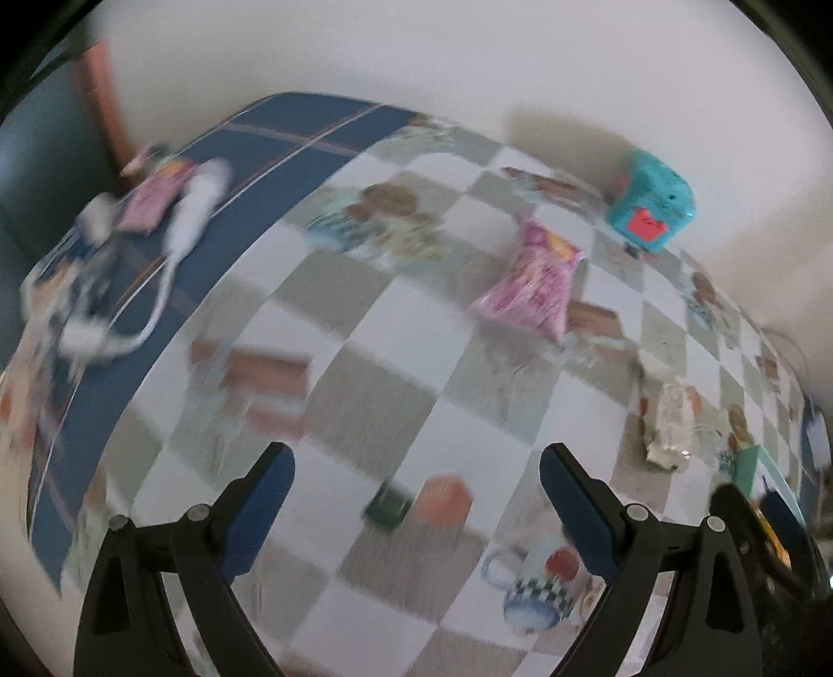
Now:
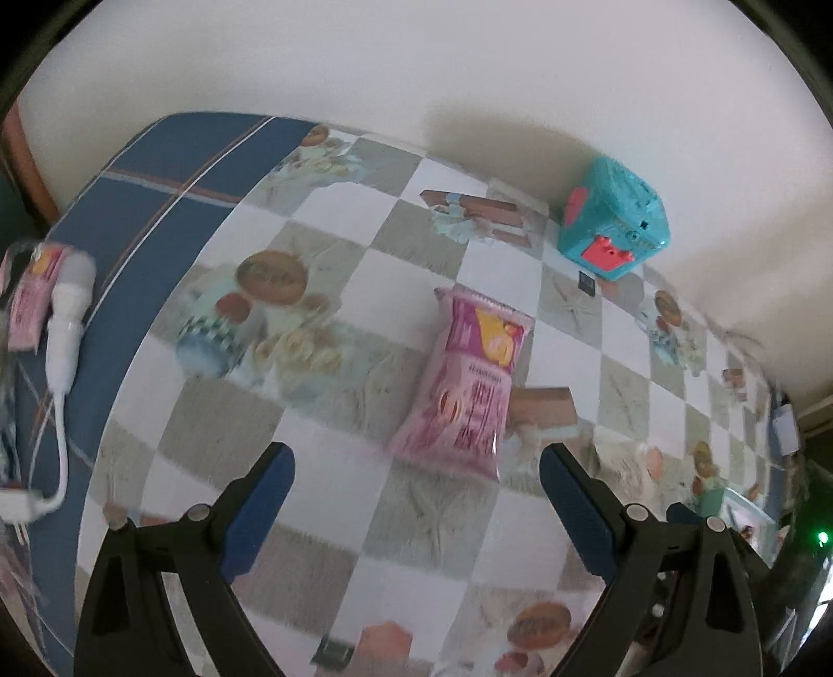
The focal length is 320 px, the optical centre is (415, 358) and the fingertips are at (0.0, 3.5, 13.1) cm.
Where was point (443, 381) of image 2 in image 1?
[522, 260]
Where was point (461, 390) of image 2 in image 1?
[535, 266]
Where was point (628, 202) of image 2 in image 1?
[659, 180]
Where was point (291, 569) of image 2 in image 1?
[370, 406]
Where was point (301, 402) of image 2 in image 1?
[408, 274]
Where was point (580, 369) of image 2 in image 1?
[625, 304]
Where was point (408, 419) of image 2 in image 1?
[492, 289]
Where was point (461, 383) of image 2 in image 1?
[535, 262]
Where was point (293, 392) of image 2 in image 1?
[404, 267]
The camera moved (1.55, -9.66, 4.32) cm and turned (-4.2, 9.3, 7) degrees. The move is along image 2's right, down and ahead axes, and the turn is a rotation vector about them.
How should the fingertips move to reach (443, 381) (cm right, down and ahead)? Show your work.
Match in image 1: (522, 260)
Lens distortion: small
Without the rotation = (522, 260) rotated by (4.2, -9.3, -7) degrees = (455, 229)
Shift in y = 229 - 381 = -152 px
Pixels from centre = 229 - 358 = -129 px
Depth = (focal length * move down - pixels from centre * move ahead) / shift = (320 * (-9.66) - (-129) * 4.32) / (-152) = (-3091.2 - (-557.28)) / (-152) = -2533.92 / (-152) = 16.7 cm
Right of the camera = (x - centre x) * depth / focal length = (443 - 415) * 16.7 / 320 = 1.5 cm
Down from the camera = (y - centre y) * depth / focal length = (381 - 358) * 16.7 / 320 = 1.2 cm
Offset = (right, down, depth) - fingertips = (1.5, 1.2, 16.7) - (0.0, 3.5, 13.1) = (1.5, -2.3, 3.6) cm
Would closing now pinch that exact spot? no
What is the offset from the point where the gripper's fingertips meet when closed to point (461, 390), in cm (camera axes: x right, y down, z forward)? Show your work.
Match in image 1: (535, 266)
Lens distortion: small
Without the rotation = (535, 266) rotated by (4.2, -9.3, -7) degrees = (468, 234)
Shift in y = 234 - 390 = -156 px
Pixels from centre = 234 - 358 = -124 px
Depth = (focal length * move down - pixels from centre * move ahead) / shift = (320 * (-9.66) - (-124) * 4.32) / (-156) = (-3091.2 - (-535.68)) / (-156) = -2555.52 / (-156) = 16.4 cm
Right of the camera = (x - centre x) * depth / focal length = (461 - 415) * 16.4 / 320 = 2.4 cm
Down from the camera = (y - centre y) * depth / focal length = (390 - 358) * 16.4 / 320 = 1.6 cm
Offset = (right, down, depth) - fingertips = (2.4, 1.6, 16.4) - (0.0, 3.5, 13.1) = (2.4, -1.9, 3.3) cm
Would closing now pinch that exact spot? no
